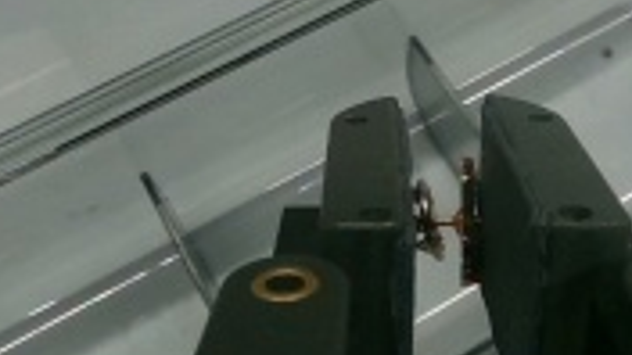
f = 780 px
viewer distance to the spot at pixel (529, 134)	10 centimeters
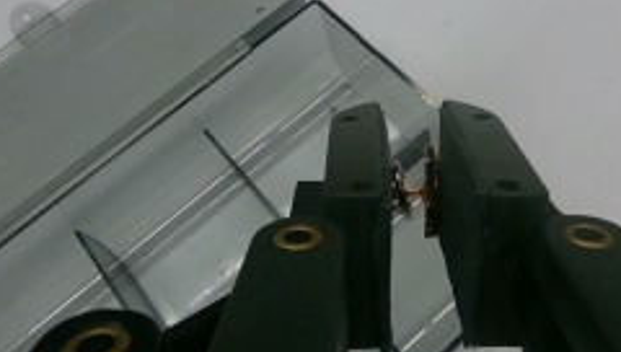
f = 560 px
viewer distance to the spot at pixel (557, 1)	24 centimeters
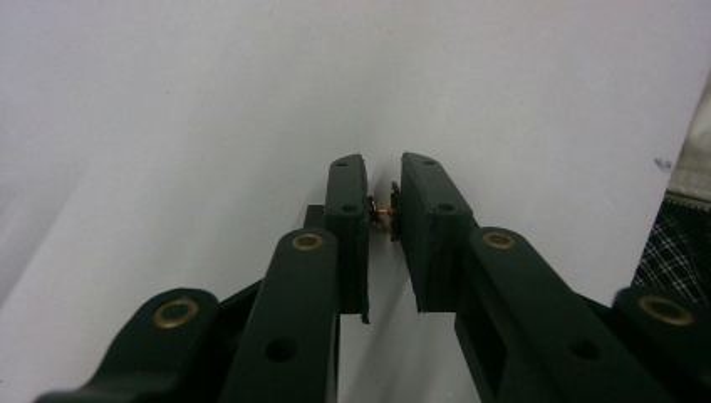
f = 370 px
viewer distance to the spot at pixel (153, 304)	6 centimeters
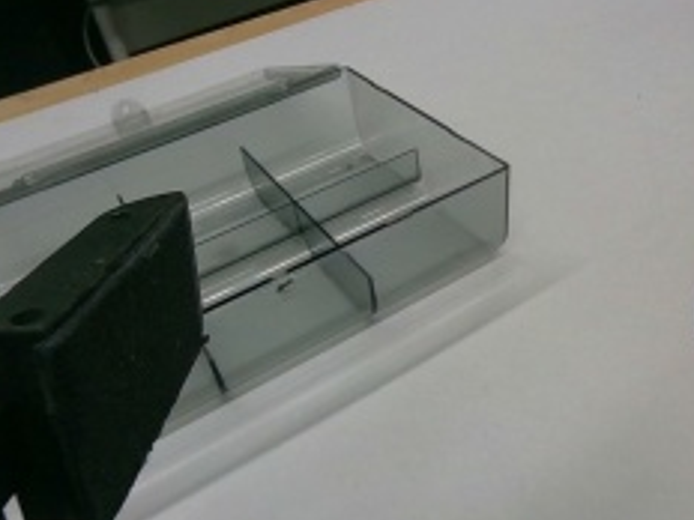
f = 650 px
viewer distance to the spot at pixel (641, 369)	21 centimeters
